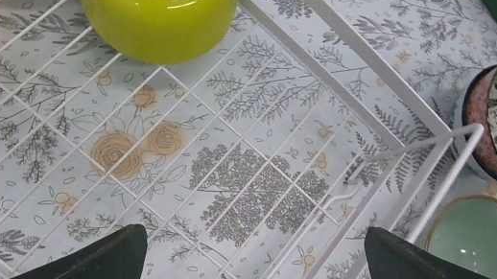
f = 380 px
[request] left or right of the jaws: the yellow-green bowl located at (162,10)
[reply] Should be left.
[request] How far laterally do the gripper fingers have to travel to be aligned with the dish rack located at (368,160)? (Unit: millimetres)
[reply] 106 millimetres right.
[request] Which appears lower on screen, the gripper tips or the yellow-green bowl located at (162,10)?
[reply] In the 2D image, the gripper tips appear lower than the yellow-green bowl located at (162,10).
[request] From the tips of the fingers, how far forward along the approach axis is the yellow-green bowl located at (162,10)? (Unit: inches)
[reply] Roughly 6 inches.
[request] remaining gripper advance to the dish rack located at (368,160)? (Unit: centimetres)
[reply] 17 centimetres forward.
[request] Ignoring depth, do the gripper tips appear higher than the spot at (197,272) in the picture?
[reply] Yes.
